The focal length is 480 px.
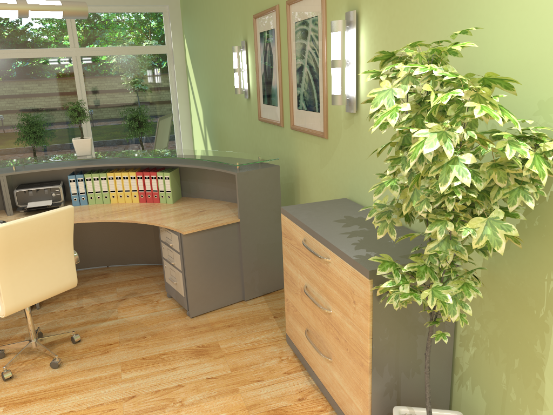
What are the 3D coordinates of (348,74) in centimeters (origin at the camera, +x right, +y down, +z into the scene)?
(43, -80, 290)

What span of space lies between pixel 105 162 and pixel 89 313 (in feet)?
4.39

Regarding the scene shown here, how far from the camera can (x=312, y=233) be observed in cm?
258

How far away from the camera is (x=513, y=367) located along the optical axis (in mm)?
1969

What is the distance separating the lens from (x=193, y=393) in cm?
283

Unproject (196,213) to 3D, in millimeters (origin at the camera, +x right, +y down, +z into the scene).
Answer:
(-656, 47, 3944)

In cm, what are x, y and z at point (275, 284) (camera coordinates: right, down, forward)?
(-1, 65, 406)

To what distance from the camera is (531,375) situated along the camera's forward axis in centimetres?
188

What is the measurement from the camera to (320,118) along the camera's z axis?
11.3ft

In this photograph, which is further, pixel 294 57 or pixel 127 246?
pixel 127 246

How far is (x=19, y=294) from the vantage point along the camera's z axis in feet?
9.46

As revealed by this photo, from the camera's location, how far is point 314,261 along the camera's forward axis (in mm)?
2622

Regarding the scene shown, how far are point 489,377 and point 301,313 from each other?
1138 millimetres

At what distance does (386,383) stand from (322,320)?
52 centimetres

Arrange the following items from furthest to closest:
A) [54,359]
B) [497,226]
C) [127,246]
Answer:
[127,246]
[54,359]
[497,226]

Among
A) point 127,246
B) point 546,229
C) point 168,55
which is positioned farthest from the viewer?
point 168,55

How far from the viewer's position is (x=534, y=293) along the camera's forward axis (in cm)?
181

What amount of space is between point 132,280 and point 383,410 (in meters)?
2.87

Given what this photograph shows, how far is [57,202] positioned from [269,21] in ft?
8.07

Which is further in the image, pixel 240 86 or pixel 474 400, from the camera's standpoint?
pixel 240 86

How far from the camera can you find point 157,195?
4.29 meters

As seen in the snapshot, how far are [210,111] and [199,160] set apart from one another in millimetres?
3127

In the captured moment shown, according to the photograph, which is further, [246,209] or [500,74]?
[246,209]
